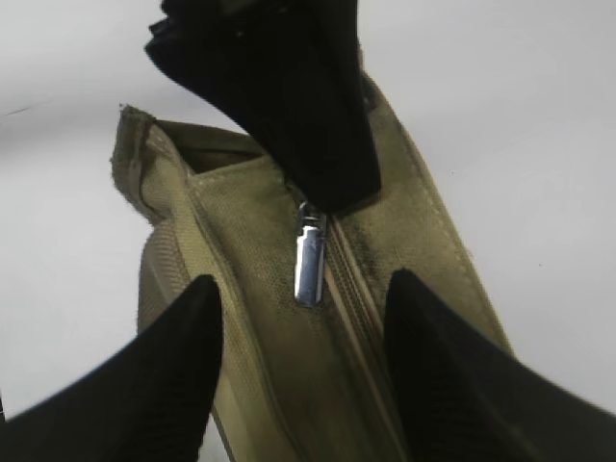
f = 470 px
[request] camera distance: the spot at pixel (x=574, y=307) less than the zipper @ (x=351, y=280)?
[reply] no
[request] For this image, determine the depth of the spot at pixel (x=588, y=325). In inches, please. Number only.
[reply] 12.1
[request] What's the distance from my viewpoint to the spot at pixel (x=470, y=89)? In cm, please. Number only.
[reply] 35.4
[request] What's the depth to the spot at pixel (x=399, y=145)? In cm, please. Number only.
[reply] 13.8
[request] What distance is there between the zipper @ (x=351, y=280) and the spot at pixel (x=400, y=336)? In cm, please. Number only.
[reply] 3.9
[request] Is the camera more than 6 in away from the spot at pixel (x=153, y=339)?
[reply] no
